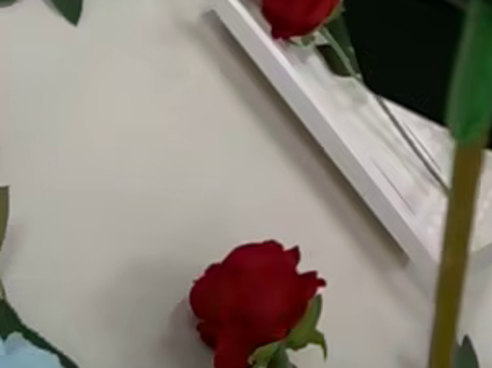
(1) Width of the red rose at pixel (248, 300) greater than 10 centimeters?
Solution: No
(2) What's the depth of the red rose at pixel (248, 300) in this frame? Answer in centimeters.
Solution: Roughly 37.3 centimeters
